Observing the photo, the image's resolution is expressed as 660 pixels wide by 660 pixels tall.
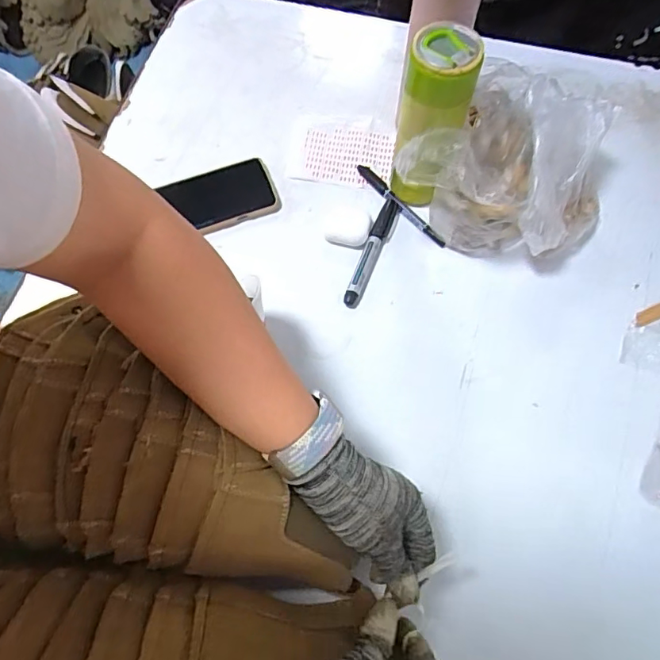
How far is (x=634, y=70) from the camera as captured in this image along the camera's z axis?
0.69m

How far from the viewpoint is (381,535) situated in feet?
1.17

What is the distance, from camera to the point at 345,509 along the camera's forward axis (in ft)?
1.15

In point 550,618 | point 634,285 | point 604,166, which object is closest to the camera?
point 550,618

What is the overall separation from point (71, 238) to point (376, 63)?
55.5cm

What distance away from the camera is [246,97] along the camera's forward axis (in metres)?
0.66

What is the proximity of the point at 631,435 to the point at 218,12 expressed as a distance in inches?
29.72

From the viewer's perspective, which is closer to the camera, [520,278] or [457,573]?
[457,573]

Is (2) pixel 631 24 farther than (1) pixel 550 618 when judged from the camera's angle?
Yes

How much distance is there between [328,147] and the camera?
0.63m

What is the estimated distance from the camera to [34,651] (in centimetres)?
29.8

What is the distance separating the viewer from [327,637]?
1.191ft

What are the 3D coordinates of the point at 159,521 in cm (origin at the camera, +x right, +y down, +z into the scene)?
(-11.5, 12.9, 33.9)

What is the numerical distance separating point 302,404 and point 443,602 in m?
0.24

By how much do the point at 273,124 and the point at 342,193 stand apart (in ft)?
0.45

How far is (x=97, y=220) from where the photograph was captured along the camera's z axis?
283 millimetres

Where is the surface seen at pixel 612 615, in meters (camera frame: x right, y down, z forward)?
(0.248, 0.251, 0.443)

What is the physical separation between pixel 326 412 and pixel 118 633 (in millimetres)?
189

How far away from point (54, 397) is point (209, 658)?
0.20 meters

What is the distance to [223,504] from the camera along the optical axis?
0.34m

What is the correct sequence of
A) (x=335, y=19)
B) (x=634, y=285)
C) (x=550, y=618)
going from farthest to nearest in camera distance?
(x=335, y=19) > (x=634, y=285) > (x=550, y=618)

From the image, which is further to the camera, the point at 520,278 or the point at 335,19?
the point at 335,19

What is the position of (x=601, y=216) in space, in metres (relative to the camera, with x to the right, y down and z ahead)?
(0.318, -0.133, 0.590)
